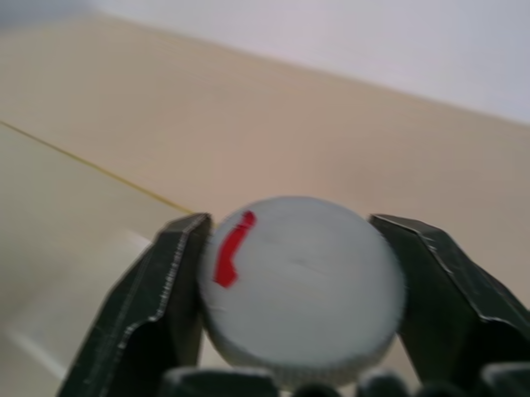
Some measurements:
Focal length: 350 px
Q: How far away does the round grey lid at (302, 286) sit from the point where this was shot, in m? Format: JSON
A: {"answer_m": 0.075}
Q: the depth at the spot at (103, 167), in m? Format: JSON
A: {"answer_m": 0.323}
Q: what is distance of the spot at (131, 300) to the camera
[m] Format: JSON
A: {"answer_m": 0.062}
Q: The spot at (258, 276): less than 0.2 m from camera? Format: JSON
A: {"answer": true}
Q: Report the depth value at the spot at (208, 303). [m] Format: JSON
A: {"answer_m": 0.072}
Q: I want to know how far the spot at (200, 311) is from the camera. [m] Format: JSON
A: {"answer_m": 0.076}
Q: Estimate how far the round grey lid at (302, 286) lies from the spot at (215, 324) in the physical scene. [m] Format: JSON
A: {"answer_m": 0.019}
